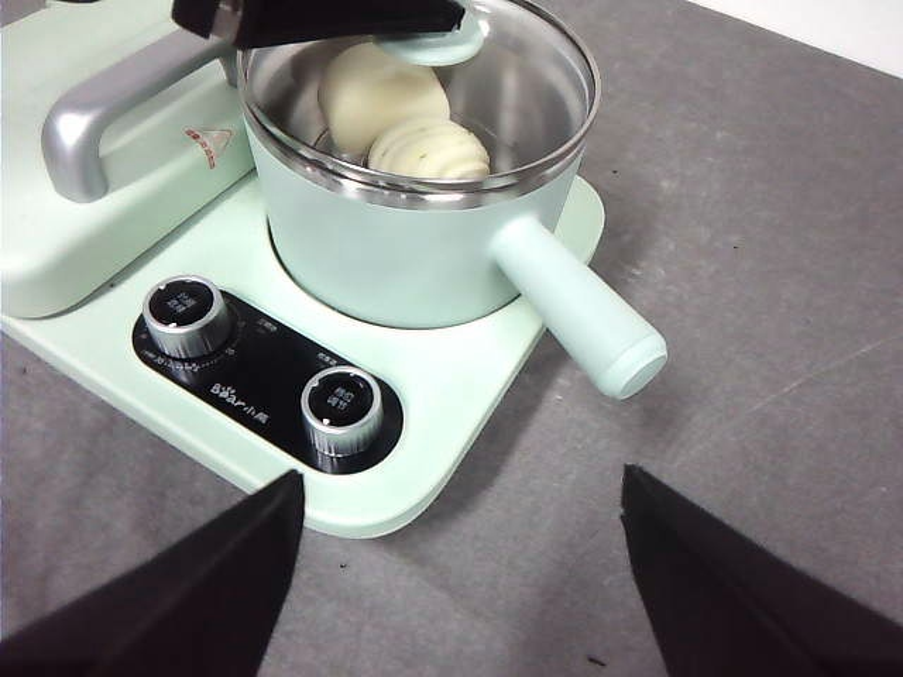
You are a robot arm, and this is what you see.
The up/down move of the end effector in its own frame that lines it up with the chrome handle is 0.062 m up.
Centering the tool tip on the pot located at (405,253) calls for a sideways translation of 0.024 m to the left.
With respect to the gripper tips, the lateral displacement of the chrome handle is 0.161 m to the left.
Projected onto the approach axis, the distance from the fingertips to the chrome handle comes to 0.182 m.
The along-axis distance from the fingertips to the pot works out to 0.155 m.
